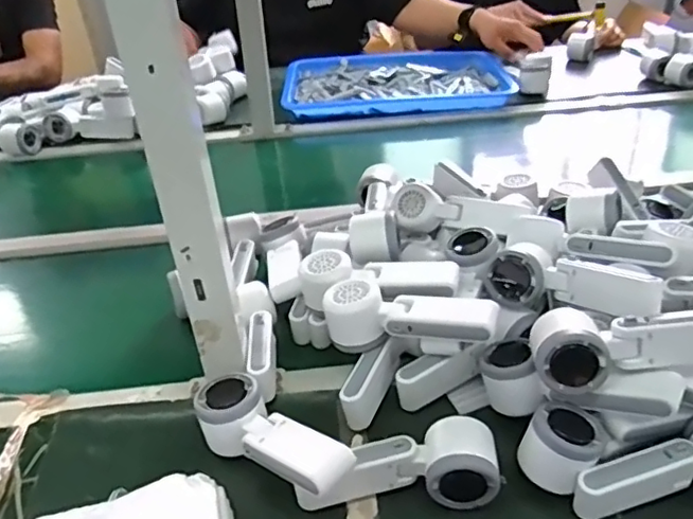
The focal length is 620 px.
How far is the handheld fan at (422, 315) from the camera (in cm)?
60.8
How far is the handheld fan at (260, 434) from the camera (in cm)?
52.8
